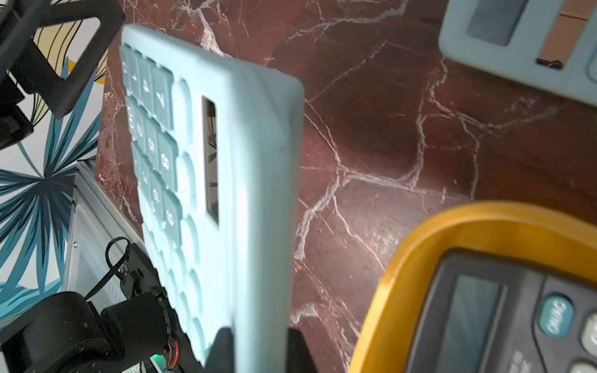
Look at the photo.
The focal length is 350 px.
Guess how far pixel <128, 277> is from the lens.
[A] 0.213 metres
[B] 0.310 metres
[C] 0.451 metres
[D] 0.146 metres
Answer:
C
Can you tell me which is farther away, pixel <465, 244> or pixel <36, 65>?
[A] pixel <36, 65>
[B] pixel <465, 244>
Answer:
A
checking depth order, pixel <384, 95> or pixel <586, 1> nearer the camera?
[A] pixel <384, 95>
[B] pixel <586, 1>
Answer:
B
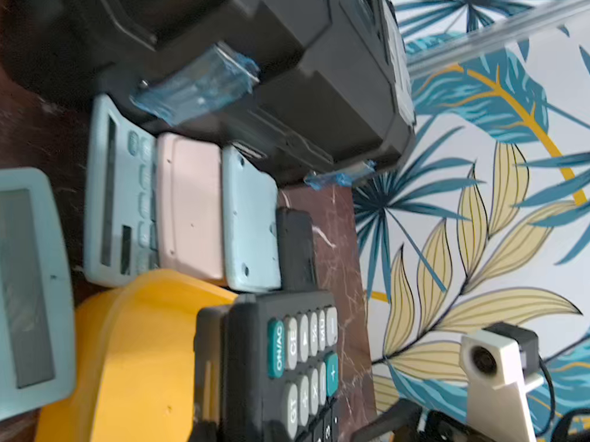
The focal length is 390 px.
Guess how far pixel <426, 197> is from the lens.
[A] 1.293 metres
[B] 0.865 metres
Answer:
B
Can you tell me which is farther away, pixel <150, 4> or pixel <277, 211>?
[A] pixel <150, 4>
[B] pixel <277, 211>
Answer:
B
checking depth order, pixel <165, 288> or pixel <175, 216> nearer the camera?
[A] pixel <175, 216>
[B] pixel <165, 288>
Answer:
B
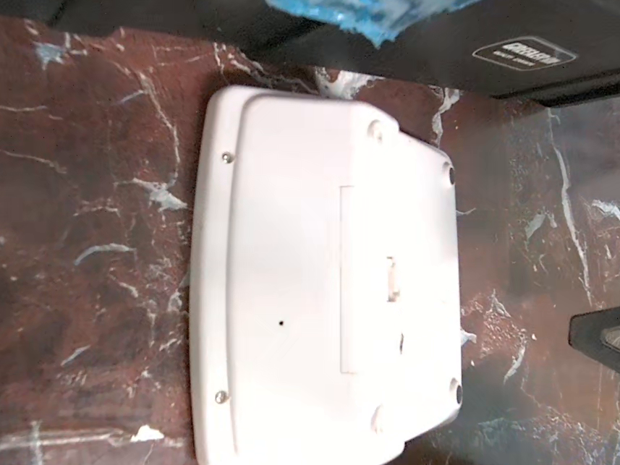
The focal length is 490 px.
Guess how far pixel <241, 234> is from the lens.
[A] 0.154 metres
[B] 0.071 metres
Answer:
A
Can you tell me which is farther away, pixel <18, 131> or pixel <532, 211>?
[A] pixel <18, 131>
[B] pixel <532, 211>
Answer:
B
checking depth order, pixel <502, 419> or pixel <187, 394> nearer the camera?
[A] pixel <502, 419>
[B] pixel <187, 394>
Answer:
B
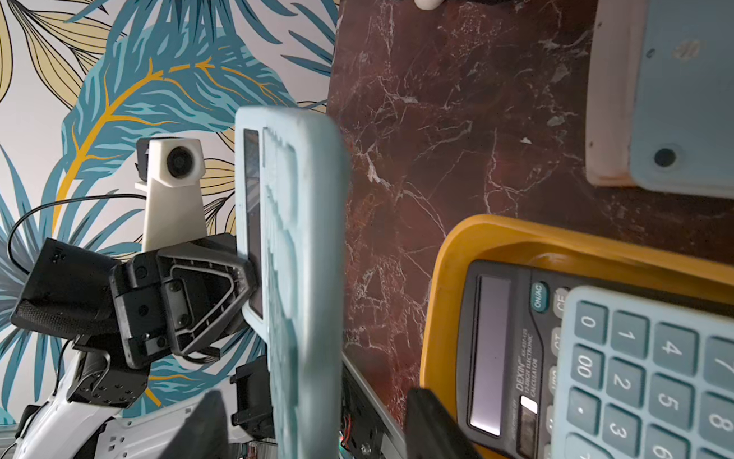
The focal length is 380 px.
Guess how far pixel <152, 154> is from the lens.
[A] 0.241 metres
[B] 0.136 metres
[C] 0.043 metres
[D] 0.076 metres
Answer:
A
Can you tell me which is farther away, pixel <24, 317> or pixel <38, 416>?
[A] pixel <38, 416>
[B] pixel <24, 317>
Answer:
A
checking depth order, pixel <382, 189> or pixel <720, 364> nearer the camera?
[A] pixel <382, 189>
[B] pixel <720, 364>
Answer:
B
